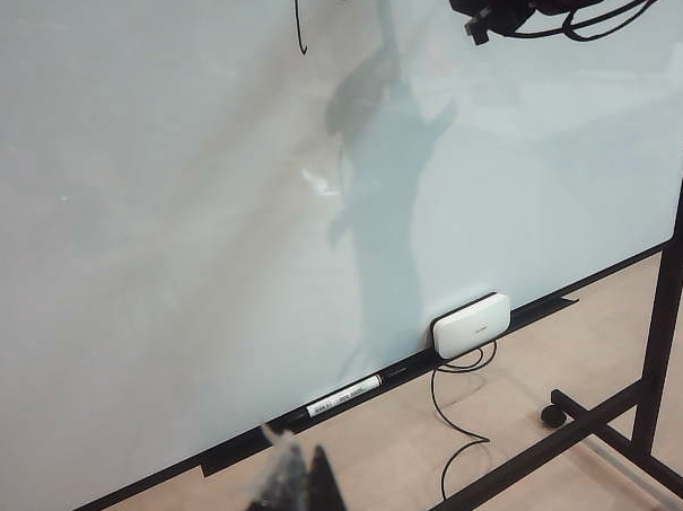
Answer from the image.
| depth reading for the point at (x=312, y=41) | 51.0 cm |
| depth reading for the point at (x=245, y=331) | 59.0 cm |
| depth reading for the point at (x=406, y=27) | 54.9 cm |
